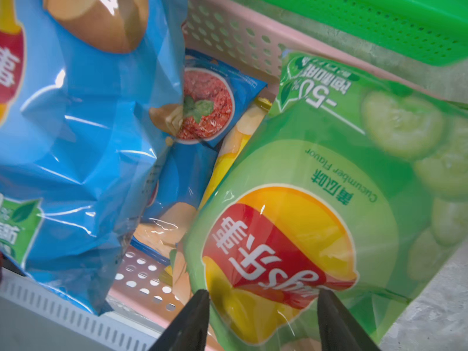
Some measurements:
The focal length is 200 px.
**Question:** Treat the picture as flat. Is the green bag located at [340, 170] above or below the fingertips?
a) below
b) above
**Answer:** b)

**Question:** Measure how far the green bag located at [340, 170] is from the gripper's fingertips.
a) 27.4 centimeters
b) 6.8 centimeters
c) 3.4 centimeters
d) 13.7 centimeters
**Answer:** b)

